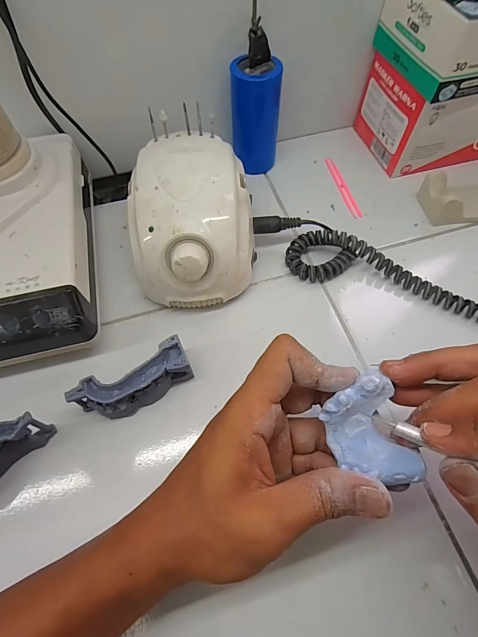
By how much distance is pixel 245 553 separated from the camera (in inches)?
6.14

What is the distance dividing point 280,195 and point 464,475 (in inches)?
12.18

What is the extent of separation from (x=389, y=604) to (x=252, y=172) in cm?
39.4

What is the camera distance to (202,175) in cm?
26.8

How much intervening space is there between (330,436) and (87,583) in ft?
0.48

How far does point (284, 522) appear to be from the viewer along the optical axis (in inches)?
6.27

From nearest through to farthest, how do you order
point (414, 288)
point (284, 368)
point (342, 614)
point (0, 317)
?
1. point (284, 368)
2. point (342, 614)
3. point (0, 317)
4. point (414, 288)

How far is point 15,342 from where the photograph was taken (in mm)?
241

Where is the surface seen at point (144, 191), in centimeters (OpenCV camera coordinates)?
(-7.6, -10.2, 26.6)

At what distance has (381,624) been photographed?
20.0cm

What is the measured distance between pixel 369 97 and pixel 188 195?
0.862 ft

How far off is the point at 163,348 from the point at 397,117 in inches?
12.84

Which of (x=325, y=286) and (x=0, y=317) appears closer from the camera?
(x=0, y=317)

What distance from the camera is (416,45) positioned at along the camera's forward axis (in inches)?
11.35

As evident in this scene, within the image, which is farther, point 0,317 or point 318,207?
point 318,207

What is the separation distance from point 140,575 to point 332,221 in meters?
0.33

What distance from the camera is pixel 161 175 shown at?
0.879 ft

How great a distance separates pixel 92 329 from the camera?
260 mm

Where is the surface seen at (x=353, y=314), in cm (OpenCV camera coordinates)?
(10.3, -0.3, 29.9)

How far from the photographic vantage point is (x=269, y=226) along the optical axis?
0.31 m

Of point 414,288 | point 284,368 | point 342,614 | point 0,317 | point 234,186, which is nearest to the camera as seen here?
point 284,368

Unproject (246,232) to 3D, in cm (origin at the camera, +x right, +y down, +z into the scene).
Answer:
(0.7, -7.3, 28.1)

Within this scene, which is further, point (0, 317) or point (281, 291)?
point (281, 291)
